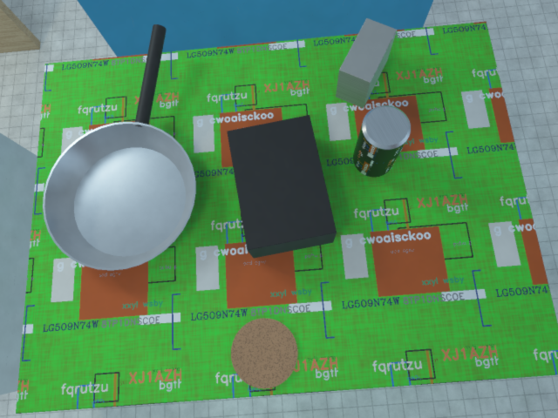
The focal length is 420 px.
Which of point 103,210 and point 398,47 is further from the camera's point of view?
point 398,47

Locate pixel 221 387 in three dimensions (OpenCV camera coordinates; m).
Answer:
(-0.083, 0.260, 0.615)

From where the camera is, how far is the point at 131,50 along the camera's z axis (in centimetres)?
112.4

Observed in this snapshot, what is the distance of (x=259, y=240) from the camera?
0.589 metres

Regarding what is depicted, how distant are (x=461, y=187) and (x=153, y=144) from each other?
506mm

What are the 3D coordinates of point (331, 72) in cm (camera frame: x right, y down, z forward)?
(9.2, -23.8, 73.9)

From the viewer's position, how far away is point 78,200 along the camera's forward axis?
27.54 inches

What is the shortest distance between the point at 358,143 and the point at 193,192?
25.9 centimetres

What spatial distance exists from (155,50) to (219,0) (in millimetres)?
365

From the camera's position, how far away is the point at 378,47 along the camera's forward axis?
0.653 metres

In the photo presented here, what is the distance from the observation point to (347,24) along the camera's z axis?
1.086 meters

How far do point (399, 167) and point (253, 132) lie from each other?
245mm

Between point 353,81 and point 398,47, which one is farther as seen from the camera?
point 398,47

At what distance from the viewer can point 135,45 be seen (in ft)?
3.635

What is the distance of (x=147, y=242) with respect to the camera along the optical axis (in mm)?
674

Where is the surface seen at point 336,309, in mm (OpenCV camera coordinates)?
(86, 151, 634)

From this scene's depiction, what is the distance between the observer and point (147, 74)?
69.0cm

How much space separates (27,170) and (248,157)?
0.811 meters

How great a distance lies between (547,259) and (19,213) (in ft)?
5.210

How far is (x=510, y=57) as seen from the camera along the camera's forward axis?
5.210 feet
